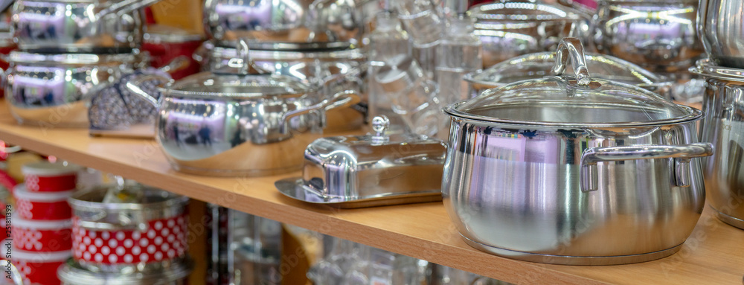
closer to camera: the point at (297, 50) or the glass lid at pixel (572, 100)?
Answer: The glass lid at pixel (572, 100).
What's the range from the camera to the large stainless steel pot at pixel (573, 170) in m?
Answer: 1.04 m.
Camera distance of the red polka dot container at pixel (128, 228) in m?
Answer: 1.79 m.
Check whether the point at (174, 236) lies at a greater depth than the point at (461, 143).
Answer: Yes.
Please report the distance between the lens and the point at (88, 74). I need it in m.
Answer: 1.96 m.
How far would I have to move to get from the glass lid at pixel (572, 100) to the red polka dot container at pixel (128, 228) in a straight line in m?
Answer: 0.91 m.
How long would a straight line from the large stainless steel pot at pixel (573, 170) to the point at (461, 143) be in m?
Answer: 0.12 m.
